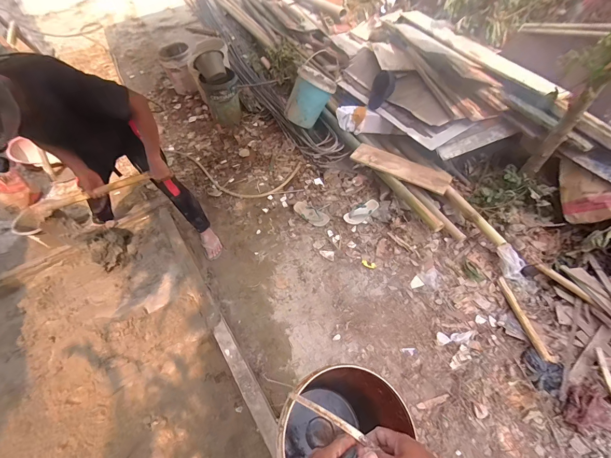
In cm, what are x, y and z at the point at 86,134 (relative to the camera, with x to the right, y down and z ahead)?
(-98.5, -42.5, 130.9)

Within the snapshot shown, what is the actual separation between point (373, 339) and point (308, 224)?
2.578 feet

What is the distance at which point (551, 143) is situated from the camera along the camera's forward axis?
1.46 meters

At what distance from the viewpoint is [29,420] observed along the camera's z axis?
4.223 ft

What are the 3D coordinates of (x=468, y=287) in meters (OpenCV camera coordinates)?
(0.863, 0.310, 1.547)

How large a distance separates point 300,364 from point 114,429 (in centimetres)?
83.9

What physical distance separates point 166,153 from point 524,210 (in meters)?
2.53

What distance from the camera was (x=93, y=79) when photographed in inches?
48.45

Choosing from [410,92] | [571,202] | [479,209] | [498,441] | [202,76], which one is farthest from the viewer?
[202,76]

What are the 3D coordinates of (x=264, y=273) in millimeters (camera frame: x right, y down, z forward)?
(-241, 263, 1705)

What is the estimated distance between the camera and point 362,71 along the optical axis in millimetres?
2211

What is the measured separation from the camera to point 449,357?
1.36 meters

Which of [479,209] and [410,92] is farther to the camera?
[410,92]

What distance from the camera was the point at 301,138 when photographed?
2.27 meters

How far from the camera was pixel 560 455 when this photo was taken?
1.15m

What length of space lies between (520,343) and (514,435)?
390 mm

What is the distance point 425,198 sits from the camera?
1741mm

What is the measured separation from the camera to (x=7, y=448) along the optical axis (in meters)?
1.17

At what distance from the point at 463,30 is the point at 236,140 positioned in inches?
68.85

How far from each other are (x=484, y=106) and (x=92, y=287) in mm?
2458

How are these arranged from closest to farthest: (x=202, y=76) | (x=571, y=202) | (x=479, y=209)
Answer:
(x=571, y=202) → (x=479, y=209) → (x=202, y=76)

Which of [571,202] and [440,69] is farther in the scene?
[440,69]

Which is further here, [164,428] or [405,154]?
[405,154]
